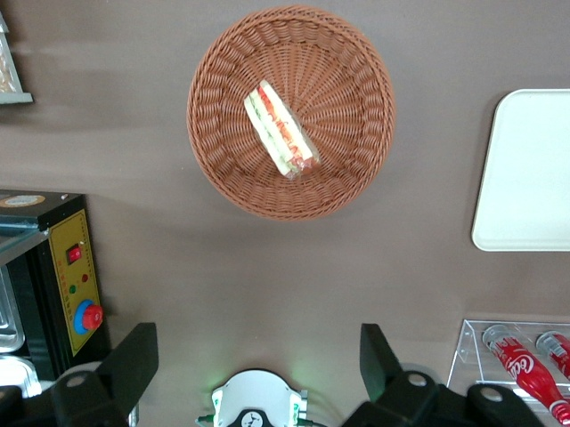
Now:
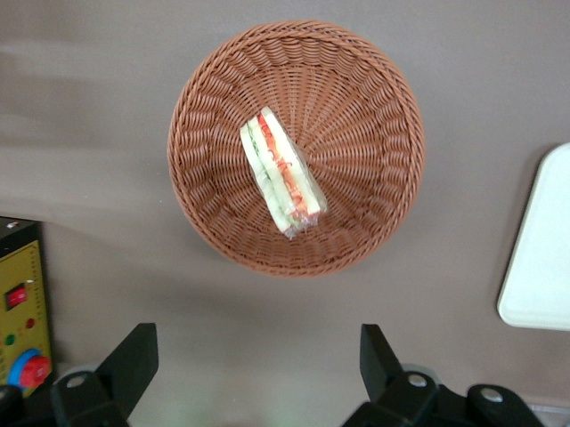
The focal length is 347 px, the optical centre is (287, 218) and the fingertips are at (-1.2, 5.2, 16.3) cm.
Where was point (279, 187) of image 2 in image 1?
[279, 141]
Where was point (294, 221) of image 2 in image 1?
[293, 166]
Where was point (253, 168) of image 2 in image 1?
[257, 130]
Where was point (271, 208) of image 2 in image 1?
[274, 158]
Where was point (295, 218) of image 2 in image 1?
[293, 163]
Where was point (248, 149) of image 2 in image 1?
[252, 115]
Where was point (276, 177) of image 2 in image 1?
[276, 134]
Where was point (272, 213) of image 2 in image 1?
[275, 161]
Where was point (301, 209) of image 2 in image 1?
[298, 156]
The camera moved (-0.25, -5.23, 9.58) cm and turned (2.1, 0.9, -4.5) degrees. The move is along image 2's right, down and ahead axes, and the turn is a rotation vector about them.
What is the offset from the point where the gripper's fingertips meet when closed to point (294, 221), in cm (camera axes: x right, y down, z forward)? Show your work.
Match in image 1: (293, 166)
Lens distortion: small
Corrected for the turn = (293, 166) rotated by (-2.1, -0.9, 4.5) degrees = (291, 179)
Shift in y = 179 - 221 = -42 px
Pixels from centre = 179 - 218 = -39 px
Depth = (focal length · move down - pixels from centre · move ahead) / shift = (347 · (-5.23) - (-39) · 9.58) / (-42) = (-1814.81 - (-373.62)) / (-42) = -1441.19 / (-42) = 34.3 cm
Right of the camera = (x - centre x) · depth / focal length = (294 - 287) · 34.3 / 347 = 0.7 cm
Down from the camera = (y - centre y) · depth / focal length = (221 - 218) · 34.3 / 347 = 0.3 cm
Offset = (right, down, depth) - fingertips = (0.7, 0.3, 34.3) - (-1.2, 5.2, 16.3) = (1.9, -4.9, 18.0) cm
Between the fingers? no
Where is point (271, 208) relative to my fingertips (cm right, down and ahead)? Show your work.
Match in image 1: (274, 158)
Lens distortion: small
Corrected for the turn = (274, 158) rotated by (-2.1, -0.9, 4.5) degrees = (273, 170)
Shift in y = 170 - 208 = -38 px
Pixels from centre = 170 - 218 = -48 px
Depth = (focal length · move down - pixels from centre · move ahead) / shift = (347 · (-5.23) - (-48) · 9.58) / (-38) = (-1814.81 - (-459.84)) / (-38) = -1354.97 / (-38) = 35.7 cm
Right of the camera = (x - centre x) · depth / focal length = (271 - 287) · 35.7 / 347 = -1.6 cm
Down from the camera = (y - centre y) · depth / focal length = (208 - 218) · 35.7 / 347 = -1.0 cm
Offset = (right, down, depth) - fingertips = (-1.6, -1.0, 35.7) - (-1.2, 5.2, 16.3) = (-0.4, -6.2, 19.4) cm
Between the fingers? no
